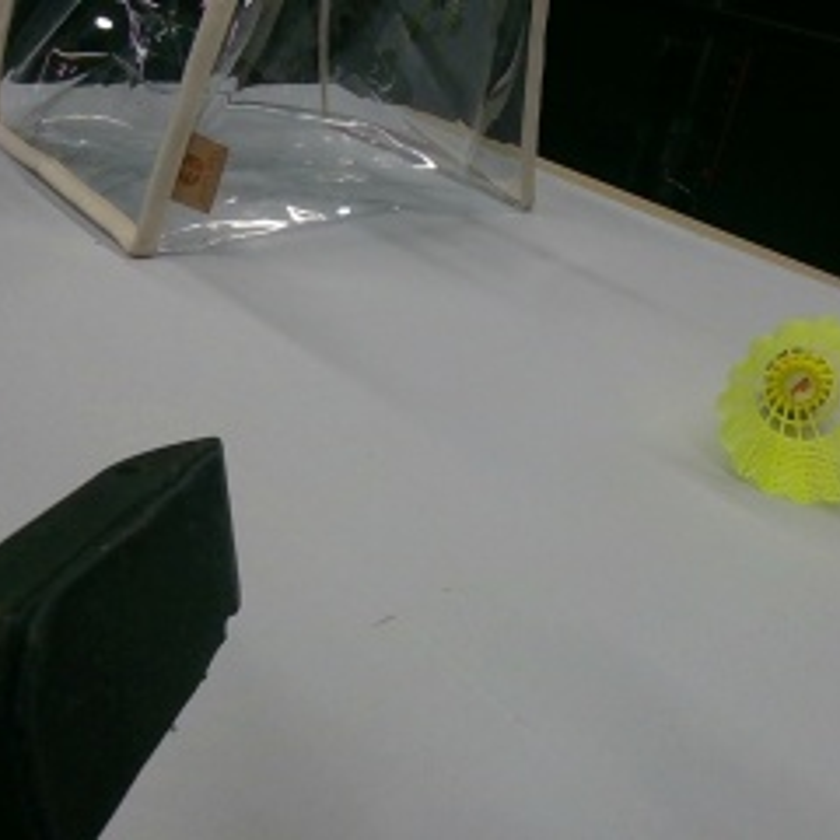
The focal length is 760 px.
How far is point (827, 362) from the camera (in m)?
0.27
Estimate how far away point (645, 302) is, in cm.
39.8
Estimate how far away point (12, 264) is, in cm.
31.3
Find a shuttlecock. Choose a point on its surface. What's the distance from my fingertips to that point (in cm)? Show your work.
Where the fingertips would meet: pixel (598, 463), depth ≈ 11.2 cm
Shuttlecock: pixel (820, 414), depth ≈ 27.0 cm
Forward = object depth − fingertip depth = 27.0 − 11.2 = 15.8 cm
Right of the fingertips ≈ 9.2 cm
Down from the fingertips ≈ -0.8 cm
Total distance = √(forward² + right² + down²) = √(15.8² + 9.2² + (-0.8)²) = 18.3 cm
